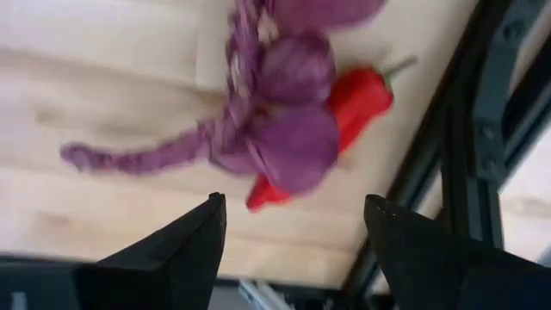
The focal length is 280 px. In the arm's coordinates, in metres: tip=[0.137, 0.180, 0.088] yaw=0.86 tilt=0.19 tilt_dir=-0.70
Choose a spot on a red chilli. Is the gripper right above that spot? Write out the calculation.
Red chilli: at (353, 95)
Where the gripper would land: (295, 165)
Gap right in the image ≈ 0.037 m
Gap up in the image ≈ 0.018 m
Image right, in the arm's axes = (cos(yaw), sin(yaw)) = (cos(0.86), sin(0.86)) = (0.652, 0.758)
Image up, in the arm's axes = (-sin(yaw), cos(yaw)) = (-0.758, 0.652)
Move = gap right × image right + gap up × image up = 0.037 × (0.652, 0.758) + 0.018 × (-0.758, 0.652) = (0.010, 0.040) m
Target = tip + move = (0.137, 0.180) + (0.010, 0.040) = (0.147, 0.220) m
Length of the move = √(0.010² + 0.040²) = 0.041 m
Lined up (within 0.02 m)? 0.041 ≥ 0.02, so no
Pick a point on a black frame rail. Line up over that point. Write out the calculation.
Black frame rail: at (482, 129)
Where the gripper would land: (295, 165)
Gap right in the image ≈ 0.106 m
Gap up in the image ≈ 0.006 m
Image right, in the arm's axes = (cos(yaw), sin(yaw)) = (cos(0.86), sin(0.86)) = (0.652, 0.758)
Image up, in the arm's axes = (-sin(yaw), cos(yaw)) = (-0.758, 0.652)
Move = gap right × image right + gap up × image up = 0.106 × (0.652, 0.758) + 0.006 × (-0.758, 0.652) = (0.065, 0.084) m
Target = tip + move = (0.137, 0.180) + (0.065, 0.084) = (0.202, 0.264) m
Length of the move = √(0.065² + 0.084²) = 0.106 m
Lined up before the move (within 0.02 m)? 0.106 ≥ 0.02, so no
